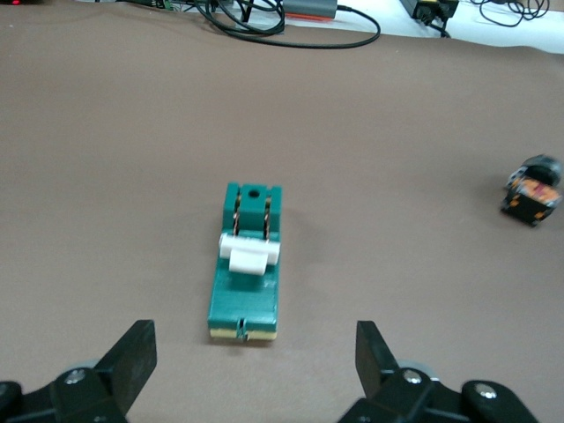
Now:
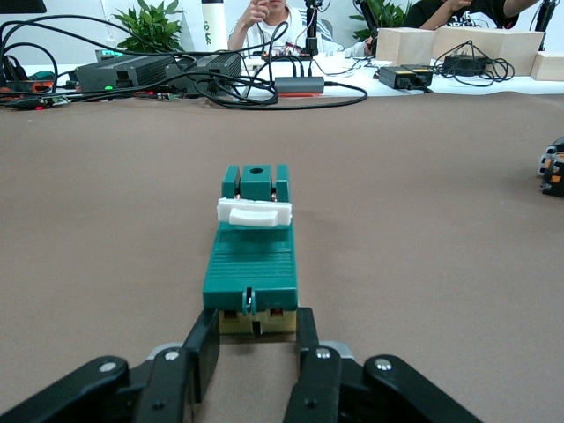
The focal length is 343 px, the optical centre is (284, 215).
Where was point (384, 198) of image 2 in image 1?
[365, 201]
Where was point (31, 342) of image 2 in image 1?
[80, 330]
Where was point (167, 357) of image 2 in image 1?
on the gripper
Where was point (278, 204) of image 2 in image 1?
[269, 247]
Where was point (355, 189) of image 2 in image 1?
[342, 184]
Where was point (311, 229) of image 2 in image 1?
[297, 233]
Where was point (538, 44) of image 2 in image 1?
out of view
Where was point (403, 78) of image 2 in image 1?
[423, 8]
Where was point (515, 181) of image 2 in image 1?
[484, 191]
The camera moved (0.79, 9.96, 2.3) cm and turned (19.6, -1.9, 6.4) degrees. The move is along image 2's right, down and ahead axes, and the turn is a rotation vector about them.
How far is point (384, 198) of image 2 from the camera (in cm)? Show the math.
In image 1: (365, 201)
Lens distortion: small
Without the rotation = (365, 201) rotated by (-19.6, 1.9, -6.4) degrees = (385, 311)
Shift in y = 311 - 198 = 113 px
Pixels from centre = 311 - 215 = 96 px
Depth = (focal length * move down - pixels from centre * move ahead) / shift = (343 * 9.96 - 96 * 2.3) / 113 = (3416.28 - 220.8) / 113 = 3195.48 / 113 = 28.3 cm
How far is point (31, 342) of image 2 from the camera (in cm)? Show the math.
In image 1: (80, 330)
Lens distortion: small
Without the rotation = (80, 330) rotated by (-19.6, 1.9, -6.4) degrees = (77, 508)
Shift in y = 508 - 342 = 166 px
Pixels from centre = 508 - 215 = 293 px
Depth = (focal length * move down - pixels from centre * move ahead) / shift = (343 * 9.96 - 293 * 2.3) / 166 = (3416.28 - 673.9) / 166 = 2742.38 / 166 = 16.5 cm
